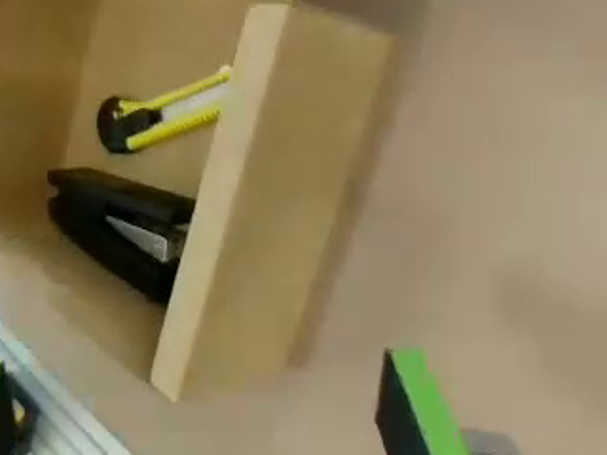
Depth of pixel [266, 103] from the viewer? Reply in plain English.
The photo places pixel [266, 103] at a depth of 26.1 centimetres.
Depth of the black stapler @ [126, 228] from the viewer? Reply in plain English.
The photo places the black stapler @ [126, 228] at a depth of 40.4 centimetres.
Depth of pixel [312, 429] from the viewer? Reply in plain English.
The photo places pixel [312, 429] at a depth of 35.9 centimetres.
